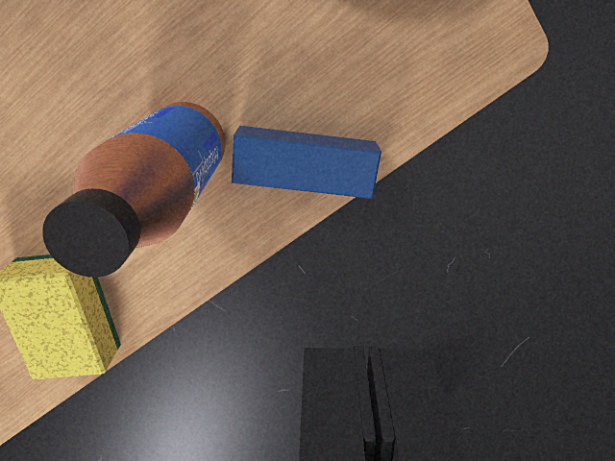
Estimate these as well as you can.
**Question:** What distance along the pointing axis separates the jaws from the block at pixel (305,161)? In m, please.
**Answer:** 0.193 metres

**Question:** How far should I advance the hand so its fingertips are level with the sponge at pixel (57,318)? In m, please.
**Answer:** 0.181 metres

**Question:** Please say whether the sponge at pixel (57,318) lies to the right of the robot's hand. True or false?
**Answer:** false

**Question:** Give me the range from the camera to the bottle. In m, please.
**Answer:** 0.178 metres

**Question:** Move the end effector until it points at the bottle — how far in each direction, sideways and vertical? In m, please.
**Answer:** left by 0.081 metres and up by 0.005 metres

